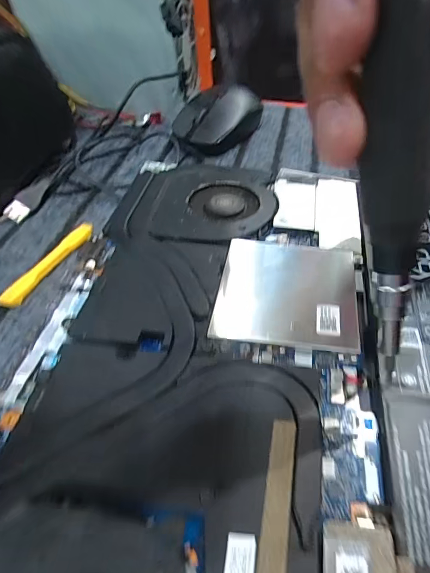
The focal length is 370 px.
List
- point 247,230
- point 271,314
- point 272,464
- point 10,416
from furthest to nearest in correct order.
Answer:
1. point 247,230
2. point 271,314
3. point 10,416
4. point 272,464

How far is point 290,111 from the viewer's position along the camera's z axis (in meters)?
0.450

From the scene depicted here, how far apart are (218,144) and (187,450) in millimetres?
288

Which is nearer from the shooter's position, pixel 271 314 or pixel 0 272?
pixel 271 314

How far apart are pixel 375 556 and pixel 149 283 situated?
165mm

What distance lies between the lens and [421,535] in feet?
0.354

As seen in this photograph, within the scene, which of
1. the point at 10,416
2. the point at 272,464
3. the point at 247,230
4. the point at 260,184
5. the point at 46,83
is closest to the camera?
the point at 272,464

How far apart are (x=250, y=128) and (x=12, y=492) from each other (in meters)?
0.357

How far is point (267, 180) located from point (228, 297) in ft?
0.422

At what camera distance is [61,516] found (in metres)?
0.123

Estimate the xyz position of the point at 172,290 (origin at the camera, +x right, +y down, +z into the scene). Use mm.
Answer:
(-21, 5, 205)

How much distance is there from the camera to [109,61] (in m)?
0.403

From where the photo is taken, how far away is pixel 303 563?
105 mm

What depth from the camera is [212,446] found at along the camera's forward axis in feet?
0.459

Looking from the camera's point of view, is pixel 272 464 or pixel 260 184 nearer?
pixel 272 464

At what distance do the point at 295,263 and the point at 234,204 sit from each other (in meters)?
0.073

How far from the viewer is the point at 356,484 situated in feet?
0.416

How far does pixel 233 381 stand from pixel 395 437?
73 mm

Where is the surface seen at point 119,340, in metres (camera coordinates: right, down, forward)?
(-0.044, 0.028, 0.183)

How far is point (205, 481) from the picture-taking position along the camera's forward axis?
0.130 meters

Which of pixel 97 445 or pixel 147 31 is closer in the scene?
pixel 97 445

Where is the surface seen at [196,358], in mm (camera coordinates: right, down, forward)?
(-7, 36, 170)

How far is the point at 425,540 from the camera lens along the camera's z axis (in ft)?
0.349
